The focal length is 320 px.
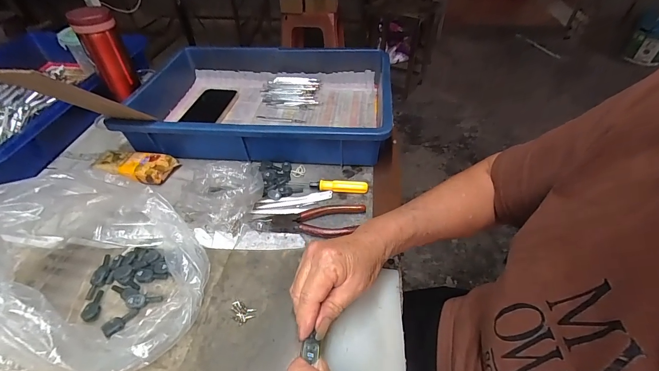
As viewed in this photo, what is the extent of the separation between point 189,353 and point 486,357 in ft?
0.893

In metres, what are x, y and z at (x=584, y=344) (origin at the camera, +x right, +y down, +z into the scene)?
(0.159, 0.099, 0.199)

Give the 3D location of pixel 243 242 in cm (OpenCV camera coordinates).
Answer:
(-11.0, 7.3, 40.8)

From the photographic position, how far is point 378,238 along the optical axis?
31.4 cm

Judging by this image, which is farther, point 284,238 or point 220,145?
point 220,145

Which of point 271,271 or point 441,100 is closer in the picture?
point 271,271

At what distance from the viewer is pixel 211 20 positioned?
2.082 meters

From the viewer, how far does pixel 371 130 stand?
0.433 meters

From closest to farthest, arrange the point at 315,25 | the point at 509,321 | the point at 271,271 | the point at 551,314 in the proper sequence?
the point at 551,314 → the point at 509,321 → the point at 271,271 → the point at 315,25

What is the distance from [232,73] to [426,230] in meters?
0.541

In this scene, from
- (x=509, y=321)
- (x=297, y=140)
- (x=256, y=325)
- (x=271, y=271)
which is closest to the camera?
(x=509, y=321)

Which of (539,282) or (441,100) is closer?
(539,282)

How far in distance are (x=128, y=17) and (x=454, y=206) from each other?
2132 mm

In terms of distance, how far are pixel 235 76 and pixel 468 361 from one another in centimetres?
64.1

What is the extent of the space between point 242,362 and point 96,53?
0.523m

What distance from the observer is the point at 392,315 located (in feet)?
1.068

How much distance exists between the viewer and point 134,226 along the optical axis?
1.256 feet

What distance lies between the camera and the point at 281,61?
65.2 cm

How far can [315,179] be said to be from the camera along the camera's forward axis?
0.482m

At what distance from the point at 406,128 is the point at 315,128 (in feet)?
3.971

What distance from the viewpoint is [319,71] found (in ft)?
2.151

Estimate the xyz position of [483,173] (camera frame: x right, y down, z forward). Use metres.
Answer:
(0.173, -0.014, 0.359)

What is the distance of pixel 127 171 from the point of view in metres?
0.468
